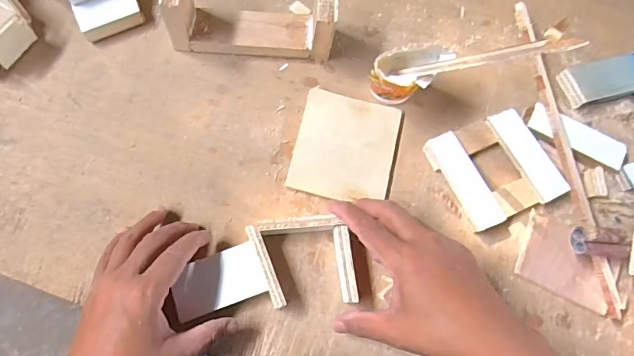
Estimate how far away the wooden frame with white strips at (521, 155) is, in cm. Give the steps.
Edges: (443, 133), (503, 222)
Actual size ≈ 9.8 cm
Apparent size = √((503 - 443)² + (222 - 133)²) = 107 px
Focal length ≈ 440 px
Depth = focal length × actual size / apparent size = 440 × 9.8 / 107 = 40.3 cm
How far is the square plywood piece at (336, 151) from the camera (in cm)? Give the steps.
Edges: (359, 99), (333, 199)
Actual size ≈ 9.8 cm
Apparent size = √((359 - 333)² + (199 - 99)²) = 103 px
Depth = focal length × actual size / apparent size = 440 × 9.8 / 103 = 41.9 cm
